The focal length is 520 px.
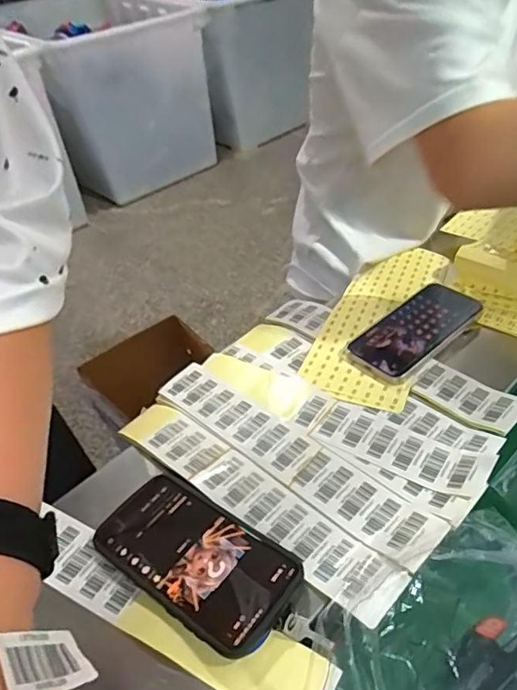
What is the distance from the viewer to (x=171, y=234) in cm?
216.6

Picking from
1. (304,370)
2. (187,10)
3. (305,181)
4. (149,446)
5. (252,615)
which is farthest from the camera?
(187,10)

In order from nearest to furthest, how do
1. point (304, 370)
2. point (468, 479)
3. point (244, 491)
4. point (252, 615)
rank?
point (252, 615) → point (468, 479) → point (244, 491) → point (304, 370)

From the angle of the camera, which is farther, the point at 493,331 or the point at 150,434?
the point at 493,331

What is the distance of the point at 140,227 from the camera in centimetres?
222.5

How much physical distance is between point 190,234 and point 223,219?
7.75 inches

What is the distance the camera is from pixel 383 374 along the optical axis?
507 millimetres

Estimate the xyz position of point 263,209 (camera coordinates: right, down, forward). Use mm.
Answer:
(37, -562, 2323)

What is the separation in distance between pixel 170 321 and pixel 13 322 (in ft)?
2.88

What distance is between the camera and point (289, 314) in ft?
2.06

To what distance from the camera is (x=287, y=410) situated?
0.50 metres

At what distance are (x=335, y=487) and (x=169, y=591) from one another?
0.497 feet

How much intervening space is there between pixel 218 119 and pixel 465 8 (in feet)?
7.43

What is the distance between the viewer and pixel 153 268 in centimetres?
195.3

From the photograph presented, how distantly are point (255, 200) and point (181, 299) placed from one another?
78.0cm

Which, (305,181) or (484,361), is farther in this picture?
(305,181)

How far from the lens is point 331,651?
13.10 inches

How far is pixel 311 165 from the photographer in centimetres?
71.7

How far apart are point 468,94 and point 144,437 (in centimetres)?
40.2

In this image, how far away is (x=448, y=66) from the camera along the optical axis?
0.43 metres

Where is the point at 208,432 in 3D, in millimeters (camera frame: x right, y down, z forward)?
(-45, 85, 491)

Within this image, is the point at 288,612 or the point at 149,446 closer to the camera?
the point at 288,612

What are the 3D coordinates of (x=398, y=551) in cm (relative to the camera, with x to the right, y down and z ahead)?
(10.6, 15.7, 36.4)
